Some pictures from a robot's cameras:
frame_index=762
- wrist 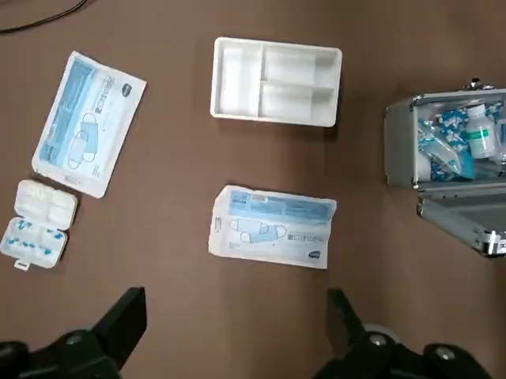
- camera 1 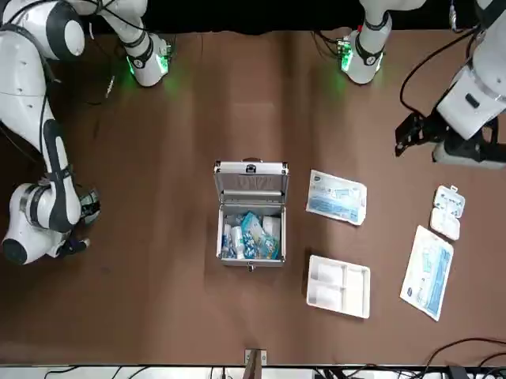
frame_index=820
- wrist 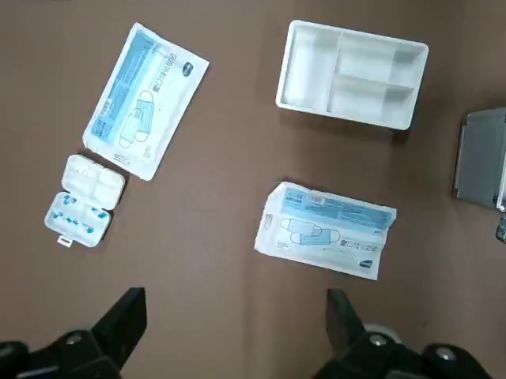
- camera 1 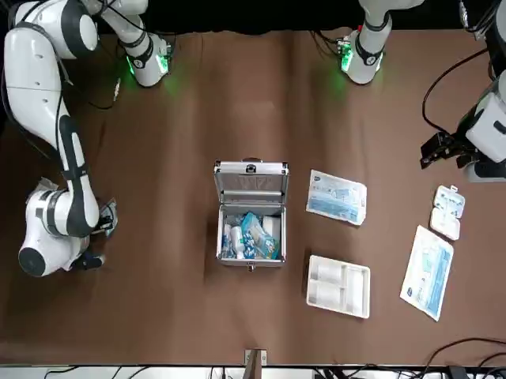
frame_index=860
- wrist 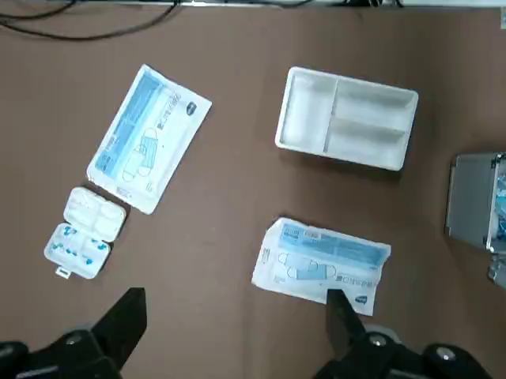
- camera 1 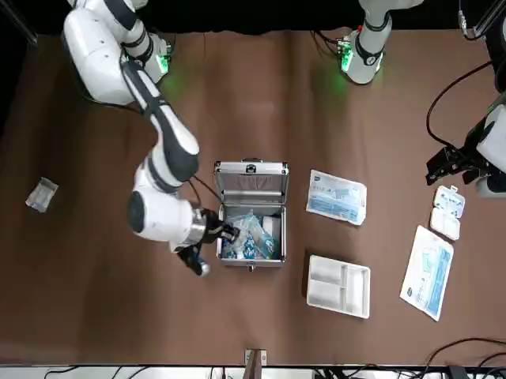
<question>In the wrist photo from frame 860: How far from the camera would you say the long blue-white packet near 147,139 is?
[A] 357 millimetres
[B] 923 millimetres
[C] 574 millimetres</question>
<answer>[C] 574 millimetres</answer>
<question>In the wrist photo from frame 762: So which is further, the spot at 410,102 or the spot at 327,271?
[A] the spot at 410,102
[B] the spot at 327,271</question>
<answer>[B] the spot at 327,271</answer>
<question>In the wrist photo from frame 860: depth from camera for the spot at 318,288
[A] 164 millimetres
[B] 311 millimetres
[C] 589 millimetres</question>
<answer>[C] 589 millimetres</answer>
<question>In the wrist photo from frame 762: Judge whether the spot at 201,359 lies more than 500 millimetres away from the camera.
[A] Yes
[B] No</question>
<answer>[A] Yes</answer>
